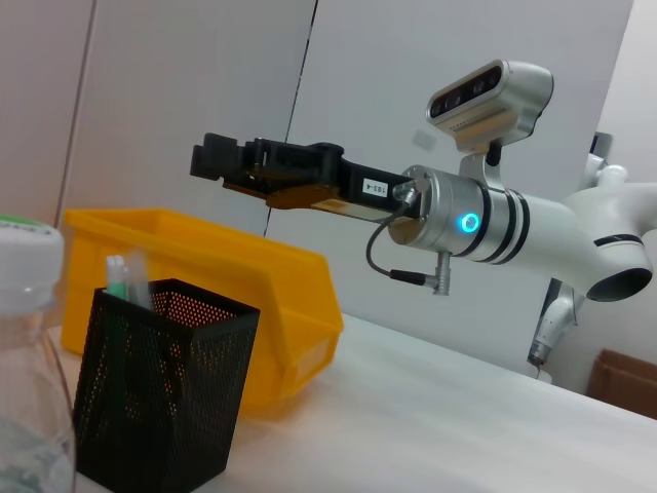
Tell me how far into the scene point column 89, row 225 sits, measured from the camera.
Its depth is about 49.8cm.
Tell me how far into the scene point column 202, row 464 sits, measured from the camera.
Its depth is about 37.8cm.
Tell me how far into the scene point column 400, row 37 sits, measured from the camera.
Its depth is about 85.4cm.
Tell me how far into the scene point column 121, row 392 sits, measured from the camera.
Its depth is about 35.0cm.
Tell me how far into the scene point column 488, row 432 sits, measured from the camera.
Its depth is about 58.1cm.
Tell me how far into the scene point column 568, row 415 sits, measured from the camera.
Its depth is about 68.5cm.
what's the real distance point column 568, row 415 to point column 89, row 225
About 52.7cm apart.
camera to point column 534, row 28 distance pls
The camera is 79.0cm from point column 534, row 28.
